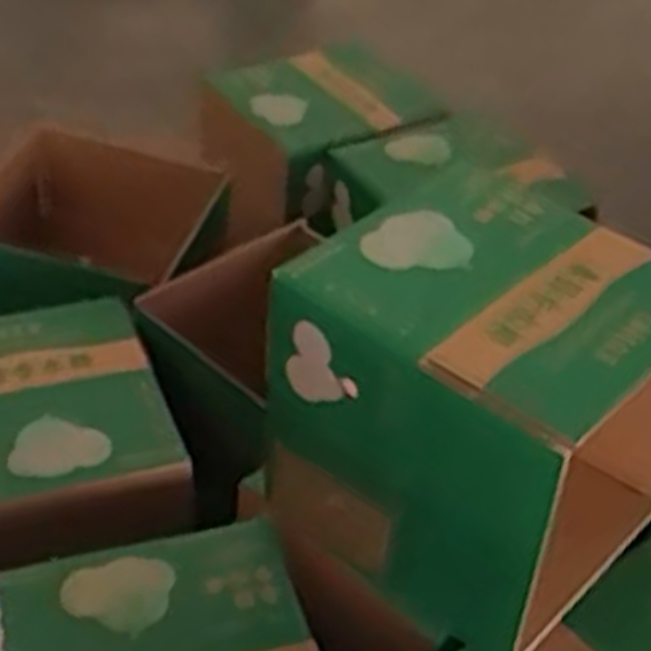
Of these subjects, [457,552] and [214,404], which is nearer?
[457,552]

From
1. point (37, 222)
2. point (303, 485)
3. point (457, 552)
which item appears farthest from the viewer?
point (37, 222)

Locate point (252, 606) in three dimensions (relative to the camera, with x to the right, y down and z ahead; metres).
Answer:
(-0.064, 0.245, 1.018)

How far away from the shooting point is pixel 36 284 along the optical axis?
142.1cm

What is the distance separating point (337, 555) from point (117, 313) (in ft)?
1.419

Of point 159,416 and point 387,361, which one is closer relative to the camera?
point 387,361

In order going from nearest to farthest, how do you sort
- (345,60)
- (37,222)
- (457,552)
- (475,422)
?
(475,422), (457,552), (37,222), (345,60)

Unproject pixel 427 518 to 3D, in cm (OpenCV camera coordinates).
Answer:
(8.5, 16.2, 98.0)

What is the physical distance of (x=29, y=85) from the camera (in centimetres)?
240.8

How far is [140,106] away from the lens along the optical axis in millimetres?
2330

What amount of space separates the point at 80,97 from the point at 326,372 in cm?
153.7

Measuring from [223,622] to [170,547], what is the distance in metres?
0.096

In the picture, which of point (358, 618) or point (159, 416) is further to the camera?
point (159, 416)

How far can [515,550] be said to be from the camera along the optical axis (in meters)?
0.923

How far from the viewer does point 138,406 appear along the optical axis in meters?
1.222

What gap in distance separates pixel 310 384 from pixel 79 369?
1.245 feet

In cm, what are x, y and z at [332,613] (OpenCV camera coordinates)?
(0.7, 27.4, 111.1)

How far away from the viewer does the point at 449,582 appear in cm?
99.9

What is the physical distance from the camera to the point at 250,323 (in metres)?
1.309

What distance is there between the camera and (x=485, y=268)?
3.227ft

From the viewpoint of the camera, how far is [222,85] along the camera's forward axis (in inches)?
72.47

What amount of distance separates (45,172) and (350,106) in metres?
0.453

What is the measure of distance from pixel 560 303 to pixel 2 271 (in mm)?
748
